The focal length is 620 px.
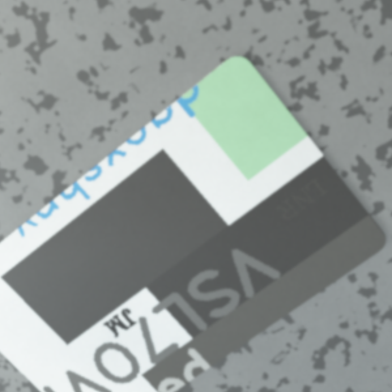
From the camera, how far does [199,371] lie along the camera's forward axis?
0.486 ft

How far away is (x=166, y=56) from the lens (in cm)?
12.3

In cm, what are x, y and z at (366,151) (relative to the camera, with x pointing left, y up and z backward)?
(-3.6, 1.0, -13.1)

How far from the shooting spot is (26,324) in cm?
14.3

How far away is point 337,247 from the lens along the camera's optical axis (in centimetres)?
13.8

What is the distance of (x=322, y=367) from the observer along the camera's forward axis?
150 millimetres

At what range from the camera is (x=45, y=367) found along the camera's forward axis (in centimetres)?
14.7

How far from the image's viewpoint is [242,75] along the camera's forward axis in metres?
0.124

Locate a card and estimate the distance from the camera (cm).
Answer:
(168, 254), 13.8 cm

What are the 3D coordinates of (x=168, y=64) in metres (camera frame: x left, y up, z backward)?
(0.005, 0.027, -0.124)

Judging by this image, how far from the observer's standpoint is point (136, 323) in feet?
0.470
